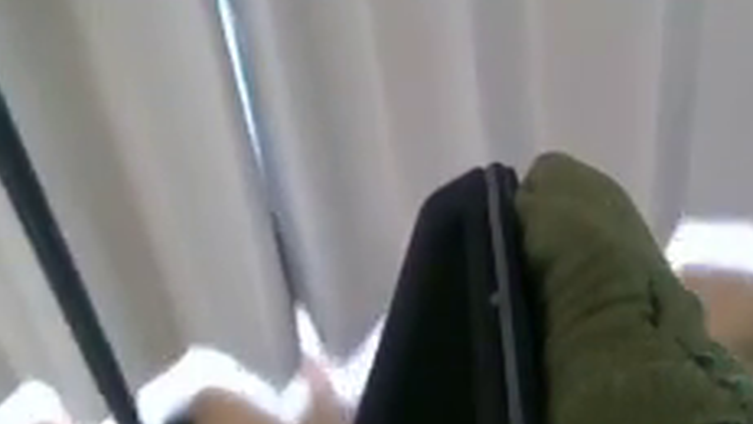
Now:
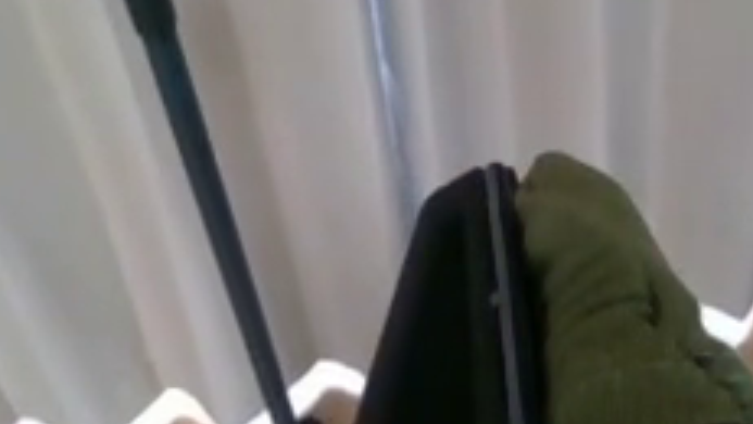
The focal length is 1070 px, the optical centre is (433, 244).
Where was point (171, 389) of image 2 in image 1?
[28, 383]
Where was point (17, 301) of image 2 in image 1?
out of view
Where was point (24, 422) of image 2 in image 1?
out of view
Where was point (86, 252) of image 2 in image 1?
out of view
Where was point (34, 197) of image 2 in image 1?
out of view
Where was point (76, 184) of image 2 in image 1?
out of view
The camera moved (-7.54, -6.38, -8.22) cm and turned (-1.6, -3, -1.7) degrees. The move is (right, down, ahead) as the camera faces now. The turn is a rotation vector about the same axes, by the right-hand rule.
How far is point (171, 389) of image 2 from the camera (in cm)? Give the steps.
Match in image 1: (28, 383)
Lens distortion: small
With the camera's turn undone = (28, 383) rotated by (1.6, 3, 1.7) degrees = (89, 339)
Disparity in x = 89 − 171 = -82 px
Pixels from centre = 89 − 433 = -344 px
Depth = (focal length × move right − pixels from centre × move ahead) / disparity = (1070 × (-7.54) − (-344) × (-8.22)) / (-82) = (-8067.8 − 2827.68) / (-82) = -10895.48 / (-82) = 132.9 cm
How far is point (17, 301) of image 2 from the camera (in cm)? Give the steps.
Match in image 1: out of view, so can't triangulate
Depth by eye ≈ 108.4 cm
